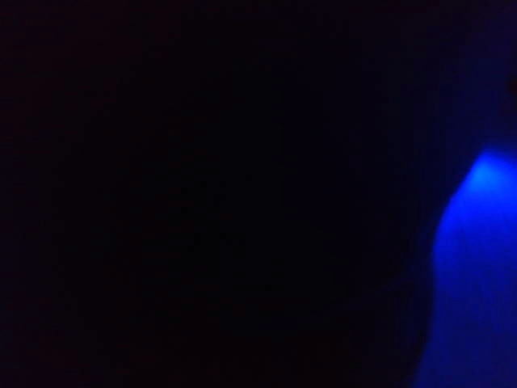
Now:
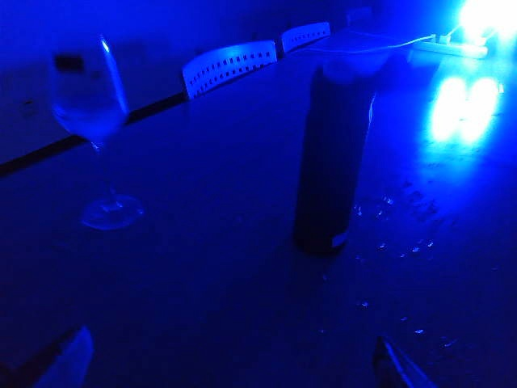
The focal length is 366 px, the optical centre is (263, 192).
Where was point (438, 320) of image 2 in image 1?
out of view
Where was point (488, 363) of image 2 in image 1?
out of view
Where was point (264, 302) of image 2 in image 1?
out of view
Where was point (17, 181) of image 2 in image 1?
out of view
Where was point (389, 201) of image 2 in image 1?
out of view
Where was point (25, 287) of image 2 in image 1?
out of view
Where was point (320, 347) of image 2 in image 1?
out of view
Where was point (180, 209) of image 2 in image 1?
out of view
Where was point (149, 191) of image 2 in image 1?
out of view
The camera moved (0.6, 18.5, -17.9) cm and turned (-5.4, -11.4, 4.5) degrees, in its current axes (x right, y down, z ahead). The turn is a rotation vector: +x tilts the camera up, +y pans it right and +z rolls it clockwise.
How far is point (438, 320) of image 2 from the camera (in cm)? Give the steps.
Match in image 1: out of view, so can't triangulate
Depth by eye ≈ 36.6 cm
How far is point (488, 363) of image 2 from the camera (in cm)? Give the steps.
Match in image 1: out of view, so can't triangulate
Depth by eye ≈ 32.6 cm
